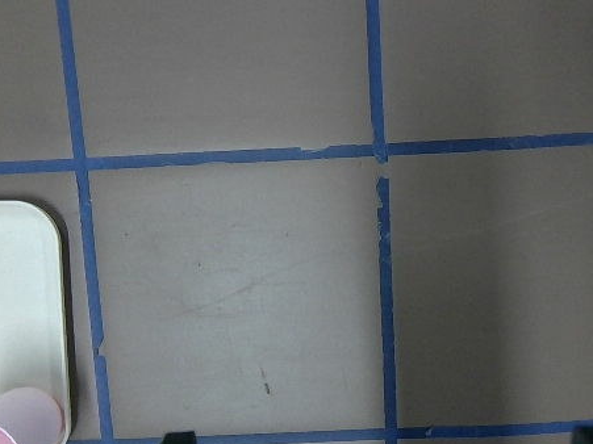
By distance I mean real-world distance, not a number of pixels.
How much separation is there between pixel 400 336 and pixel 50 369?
0.962 feet

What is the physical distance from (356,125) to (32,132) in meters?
0.259

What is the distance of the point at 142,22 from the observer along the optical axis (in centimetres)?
48.3

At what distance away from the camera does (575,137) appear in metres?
0.469

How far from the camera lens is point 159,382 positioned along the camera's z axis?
522 millimetres

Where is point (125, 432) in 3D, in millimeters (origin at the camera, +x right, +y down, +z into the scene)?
(-145, 180, 530)

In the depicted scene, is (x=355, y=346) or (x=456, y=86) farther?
(x=355, y=346)

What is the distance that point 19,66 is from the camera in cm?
49.5

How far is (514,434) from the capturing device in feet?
1.656

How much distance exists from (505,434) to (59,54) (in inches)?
18.80

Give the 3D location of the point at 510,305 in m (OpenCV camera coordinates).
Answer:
(0.176, 0.069, 0.491)

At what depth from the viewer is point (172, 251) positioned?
506 millimetres

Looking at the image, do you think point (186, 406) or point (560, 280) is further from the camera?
point (186, 406)

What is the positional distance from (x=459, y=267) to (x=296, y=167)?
15.5 cm

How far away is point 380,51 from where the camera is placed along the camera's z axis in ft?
1.550

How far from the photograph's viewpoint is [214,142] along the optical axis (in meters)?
0.491

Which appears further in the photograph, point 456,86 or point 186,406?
point 186,406

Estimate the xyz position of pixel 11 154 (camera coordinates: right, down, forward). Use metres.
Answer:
(-0.228, -0.054, 0.504)

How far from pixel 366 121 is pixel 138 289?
23.1 cm

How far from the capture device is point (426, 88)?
473 millimetres

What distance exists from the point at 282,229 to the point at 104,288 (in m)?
0.155
